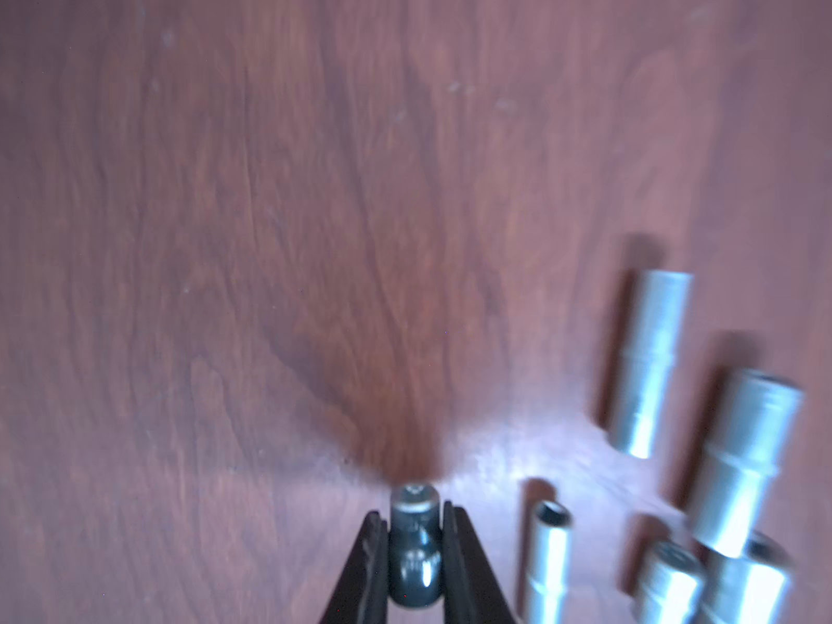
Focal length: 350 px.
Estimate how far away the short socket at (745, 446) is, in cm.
9.8
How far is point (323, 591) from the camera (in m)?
0.120
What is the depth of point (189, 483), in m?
0.110
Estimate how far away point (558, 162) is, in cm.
9.2
